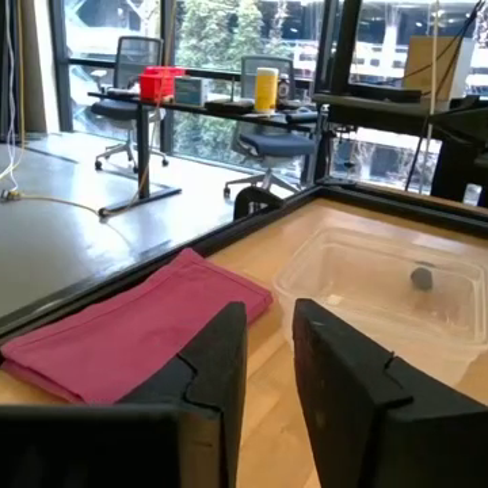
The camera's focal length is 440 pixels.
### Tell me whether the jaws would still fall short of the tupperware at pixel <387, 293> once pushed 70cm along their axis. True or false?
False.

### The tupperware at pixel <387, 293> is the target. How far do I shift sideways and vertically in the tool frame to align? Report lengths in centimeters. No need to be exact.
Right 16cm / down 15cm.

